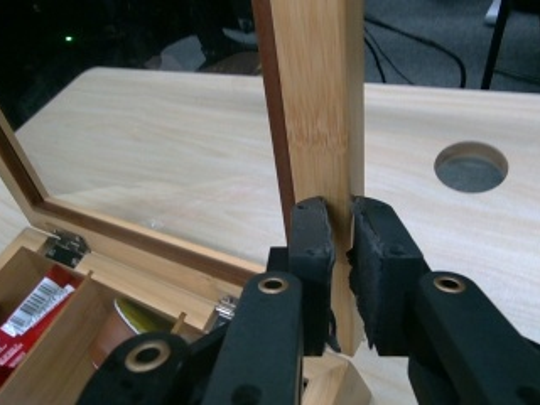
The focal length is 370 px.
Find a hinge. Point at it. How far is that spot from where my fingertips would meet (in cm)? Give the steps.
Where the fingertips would meet: at (335, 223), depth ≈ 11.2 cm
Hinge: at (66, 248), depth ≈ 22.0 cm
Forward = object depth − fingertip depth = 22.0 − 11.2 = 10.8 cm
Right of the fingertips ≈ -15.3 cm
Down from the fingertips ≈ 2.2 cm
Straight-line distance = √(forward² + right² + down²) = √(10.8² + (-15.3)² + 2.2²) = 18.9 cm
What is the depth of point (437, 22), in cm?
146.6
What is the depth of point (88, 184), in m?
0.371
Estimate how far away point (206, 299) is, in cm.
17.2
